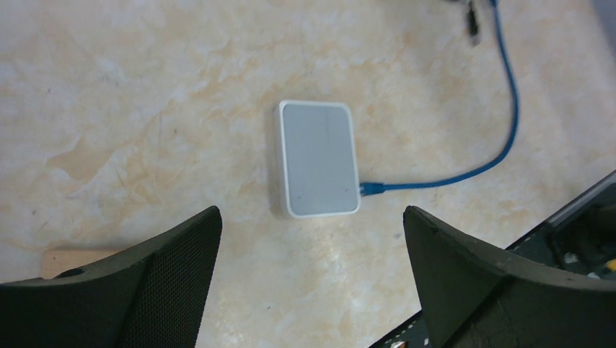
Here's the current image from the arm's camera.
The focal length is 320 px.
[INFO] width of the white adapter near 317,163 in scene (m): 0.072
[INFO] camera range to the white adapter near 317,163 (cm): 27.6
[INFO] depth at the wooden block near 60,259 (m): 0.205
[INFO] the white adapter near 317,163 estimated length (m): 0.103
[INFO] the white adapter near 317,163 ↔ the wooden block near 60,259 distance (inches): 7.7
